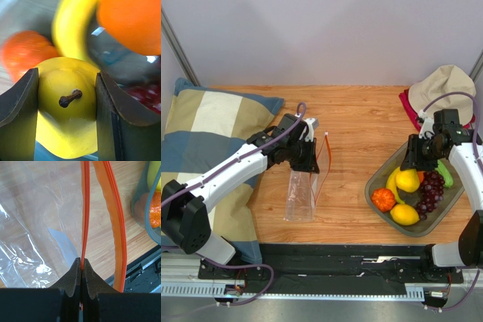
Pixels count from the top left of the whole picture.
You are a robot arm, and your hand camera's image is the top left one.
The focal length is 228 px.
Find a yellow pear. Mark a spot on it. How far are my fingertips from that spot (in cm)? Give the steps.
Where the fingertips would meet: at (65, 74), depth ≈ 14.9 cm
Yellow pear: at (68, 101), depth ≈ 12.0 cm
Forward = object depth - fingertip depth = 12.0 - 14.9 = -2.9 cm
Right of the fingertips ≈ 0.2 cm
Down from the fingertips ≈ 1.1 cm
Straight-line distance = √(forward² + right² + down²) = √((-2.9)² + 0.2² + 1.1²) = 3.1 cm
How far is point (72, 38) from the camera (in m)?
0.239
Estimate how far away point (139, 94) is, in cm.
25.2
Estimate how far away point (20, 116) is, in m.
0.084
